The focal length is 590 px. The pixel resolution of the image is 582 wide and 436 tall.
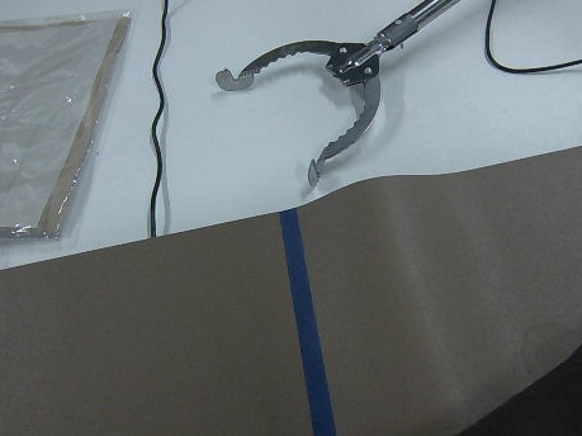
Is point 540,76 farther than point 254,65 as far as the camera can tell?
No

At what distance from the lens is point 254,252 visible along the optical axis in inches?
12.60

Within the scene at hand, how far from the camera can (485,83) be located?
1.655ft

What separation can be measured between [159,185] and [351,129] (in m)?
0.167

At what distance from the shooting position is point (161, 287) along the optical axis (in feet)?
1.044

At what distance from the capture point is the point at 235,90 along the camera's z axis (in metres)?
0.550

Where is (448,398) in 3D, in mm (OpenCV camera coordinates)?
(70, 80, 258)

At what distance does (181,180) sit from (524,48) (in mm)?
323

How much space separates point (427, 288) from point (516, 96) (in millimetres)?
271

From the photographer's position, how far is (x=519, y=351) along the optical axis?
0.868 ft

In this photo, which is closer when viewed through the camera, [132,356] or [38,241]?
[132,356]

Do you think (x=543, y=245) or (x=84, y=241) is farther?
(x=84, y=241)

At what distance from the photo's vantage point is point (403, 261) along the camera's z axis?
300 mm

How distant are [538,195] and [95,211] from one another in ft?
1.143

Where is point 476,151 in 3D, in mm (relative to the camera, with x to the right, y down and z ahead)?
(147, -53, 463)

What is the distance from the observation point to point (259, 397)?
0.275 m

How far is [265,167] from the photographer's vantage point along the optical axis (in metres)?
0.491

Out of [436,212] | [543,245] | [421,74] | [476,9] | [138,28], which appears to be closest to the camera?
[543,245]

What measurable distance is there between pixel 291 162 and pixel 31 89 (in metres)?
0.283

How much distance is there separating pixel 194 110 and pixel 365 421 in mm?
361

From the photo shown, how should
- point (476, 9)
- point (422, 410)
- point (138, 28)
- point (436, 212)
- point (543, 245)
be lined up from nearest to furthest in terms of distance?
point (422, 410)
point (543, 245)
point (436, 212)
point (476, 9)
point (138, 28)

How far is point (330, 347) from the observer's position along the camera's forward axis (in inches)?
11.10

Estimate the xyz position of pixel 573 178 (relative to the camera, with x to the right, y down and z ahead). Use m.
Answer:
(0.152, -0.021, 0.310)
